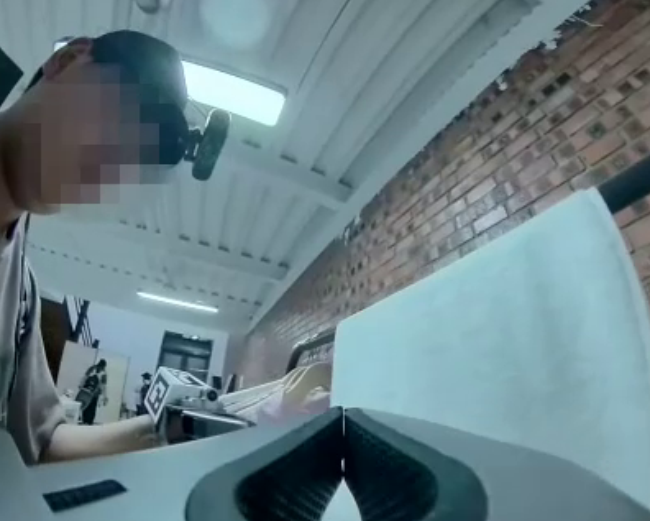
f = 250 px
Prompt: Pixel <358, 281> — depth (m)? Return JSON.
Response: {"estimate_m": 1.27}

Prompt: the depth at pixel <146, 350> (m)? Return JSON.
Response: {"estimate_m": 4.87}

Prompt: Say how far pixel <358, 281> is from pixel <146, 350>. [m] Return JSON.
Response: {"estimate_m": 5.94}

Prompt: Need depth of pixel <261, 239> from the camera. [m] Return JSON.
Response: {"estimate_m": 2.57}

